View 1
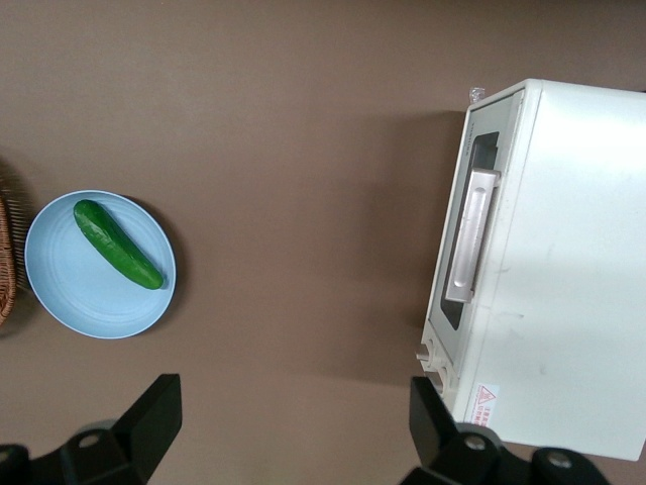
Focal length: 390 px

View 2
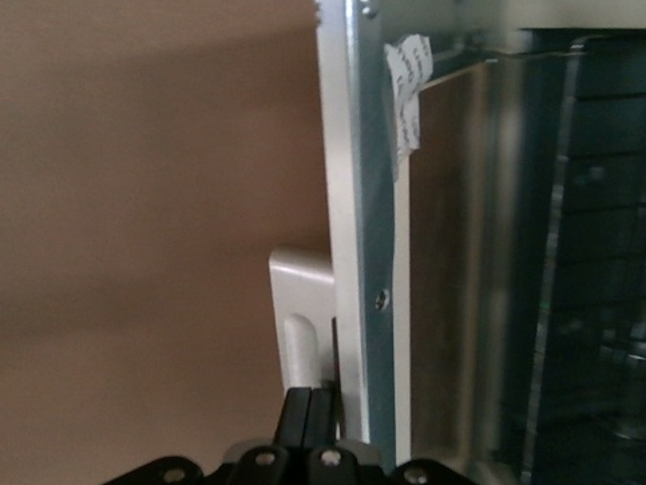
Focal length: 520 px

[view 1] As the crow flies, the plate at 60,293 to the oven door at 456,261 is 57.9cm.
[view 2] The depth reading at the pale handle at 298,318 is 17.3cm.
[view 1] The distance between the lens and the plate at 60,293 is 59.2cm.
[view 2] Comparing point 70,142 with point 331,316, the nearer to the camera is point 331,316.
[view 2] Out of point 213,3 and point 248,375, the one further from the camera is point 248,375.
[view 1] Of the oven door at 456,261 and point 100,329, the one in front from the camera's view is the oven door at 456,261.
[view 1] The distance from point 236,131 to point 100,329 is 37.0cm.
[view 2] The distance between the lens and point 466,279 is 28.5cm.
